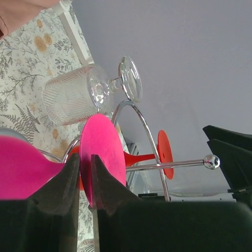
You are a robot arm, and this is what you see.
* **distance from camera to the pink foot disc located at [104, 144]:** 0.170m
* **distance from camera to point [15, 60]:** 0.414m
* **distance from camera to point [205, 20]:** 0.700m
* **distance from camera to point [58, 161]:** 0.480m
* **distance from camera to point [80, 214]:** 0.515m
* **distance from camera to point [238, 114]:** 0.808m
